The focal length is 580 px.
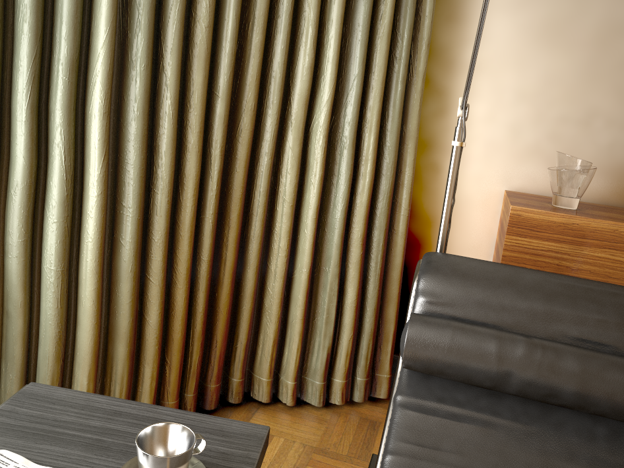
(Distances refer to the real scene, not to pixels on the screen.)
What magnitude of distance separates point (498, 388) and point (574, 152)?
1313mm

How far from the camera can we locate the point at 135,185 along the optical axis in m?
1.71

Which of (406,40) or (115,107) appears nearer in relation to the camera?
(115,107)

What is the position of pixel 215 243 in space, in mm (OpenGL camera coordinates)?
(-337, -31, -2036)

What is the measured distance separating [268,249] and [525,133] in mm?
1120

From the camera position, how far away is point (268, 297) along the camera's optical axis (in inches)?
85.3

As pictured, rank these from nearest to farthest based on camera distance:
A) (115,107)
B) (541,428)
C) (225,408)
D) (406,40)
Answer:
(541,428) → (115,107) → (406,40) → (225,408)

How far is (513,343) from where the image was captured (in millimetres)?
1309

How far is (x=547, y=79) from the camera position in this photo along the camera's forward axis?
2.24 metres

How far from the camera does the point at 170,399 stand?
1.99m

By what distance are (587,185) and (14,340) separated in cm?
189

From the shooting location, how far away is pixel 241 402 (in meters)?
2.28

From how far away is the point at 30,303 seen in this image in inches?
67.0

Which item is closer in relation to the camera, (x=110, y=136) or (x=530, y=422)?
(x=530, y=422)

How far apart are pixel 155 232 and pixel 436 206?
1.21 meters

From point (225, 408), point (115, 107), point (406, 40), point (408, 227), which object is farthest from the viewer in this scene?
point (408, 227)

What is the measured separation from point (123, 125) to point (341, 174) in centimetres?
79

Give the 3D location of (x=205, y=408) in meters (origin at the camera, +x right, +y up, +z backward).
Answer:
(-0.39, -0.63, -2.16)

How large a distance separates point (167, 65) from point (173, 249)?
0.58m

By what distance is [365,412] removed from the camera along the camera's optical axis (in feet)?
7.61

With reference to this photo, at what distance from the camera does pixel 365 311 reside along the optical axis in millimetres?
2284

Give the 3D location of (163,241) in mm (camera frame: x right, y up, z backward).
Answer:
(-461, -22, -1807)

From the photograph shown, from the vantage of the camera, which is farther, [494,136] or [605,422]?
[494,136]
